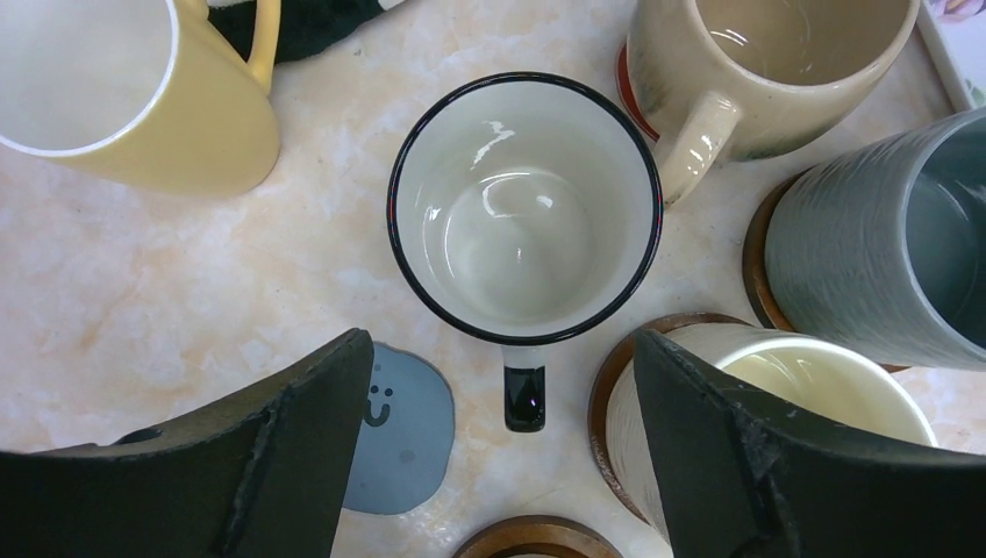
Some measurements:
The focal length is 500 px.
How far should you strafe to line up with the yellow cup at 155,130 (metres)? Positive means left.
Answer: +0.124
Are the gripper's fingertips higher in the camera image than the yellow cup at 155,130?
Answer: no
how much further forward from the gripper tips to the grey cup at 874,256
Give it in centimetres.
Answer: 3.8
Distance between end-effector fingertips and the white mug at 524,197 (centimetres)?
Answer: 11.3
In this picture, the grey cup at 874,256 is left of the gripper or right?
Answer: right
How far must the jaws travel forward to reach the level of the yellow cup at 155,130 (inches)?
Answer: 2.9
